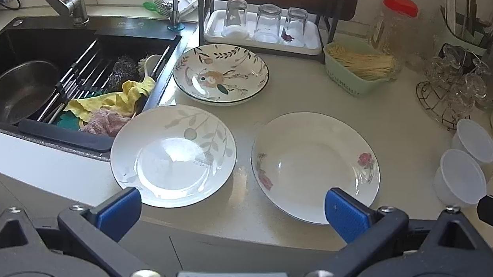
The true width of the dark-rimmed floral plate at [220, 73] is 0.19 m.
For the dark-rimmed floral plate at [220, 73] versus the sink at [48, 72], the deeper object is the sink.
